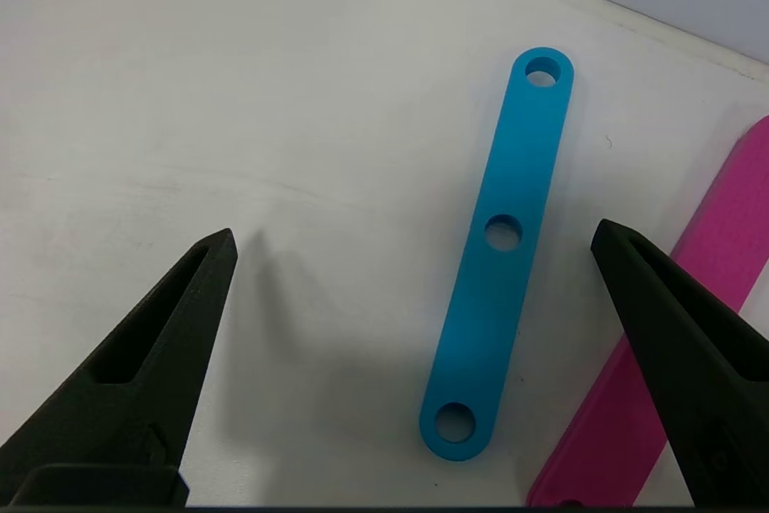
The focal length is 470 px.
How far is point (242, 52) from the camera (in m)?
0.157
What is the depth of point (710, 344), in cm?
8.1
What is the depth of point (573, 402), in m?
0.117
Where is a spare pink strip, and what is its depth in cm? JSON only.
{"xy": [730, 242], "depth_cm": 11.8}
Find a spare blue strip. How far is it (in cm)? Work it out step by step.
Position in the image: (500, 264)
Edge pixels: (447, 460), (544, 47)
Span in pixels = √((544 - 447)² + (460 - 47)²) = 424 px
Physical span ≈ 11.8 cm
Depth = focal length · physical span / span in pixels = 470 · 11.8 / 424 = 13.1 cm
